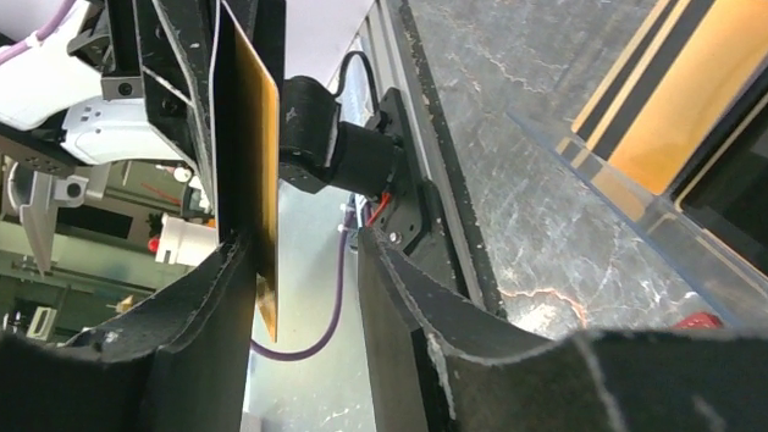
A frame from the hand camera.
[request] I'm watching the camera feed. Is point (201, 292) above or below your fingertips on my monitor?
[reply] In the photo, point (201, 292) is below the fingertips.
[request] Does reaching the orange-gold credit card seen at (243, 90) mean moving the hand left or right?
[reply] Pretty sure it's left.
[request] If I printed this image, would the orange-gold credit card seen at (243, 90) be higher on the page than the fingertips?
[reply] Yes.
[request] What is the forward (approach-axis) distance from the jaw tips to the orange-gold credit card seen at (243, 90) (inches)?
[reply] 0.7 in.
